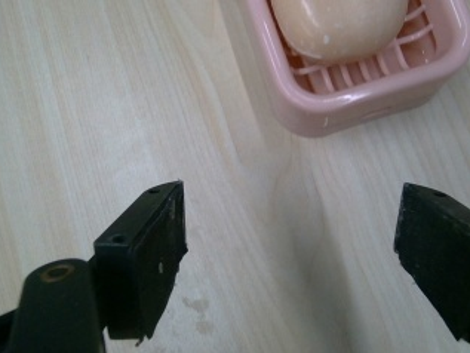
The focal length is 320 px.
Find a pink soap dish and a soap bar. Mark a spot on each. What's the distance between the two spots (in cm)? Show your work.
Pink soap dish: at (325, 98), depth ~ 12.8 cm
Soap bar: at (337, 31), depth ~ 12.5 cm
Offset in the image plane ~ 2.6 cm
Depth offset = 12.8 - 12.5 = 0.3 cm
Total distance = sqrt(offset in the image plane**2 + depth offset**2) = sqrt(2.6**2 + 0.3**2) = 2.6 cm
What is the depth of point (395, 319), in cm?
14.7
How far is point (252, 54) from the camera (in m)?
0.17
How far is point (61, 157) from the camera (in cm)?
16.8
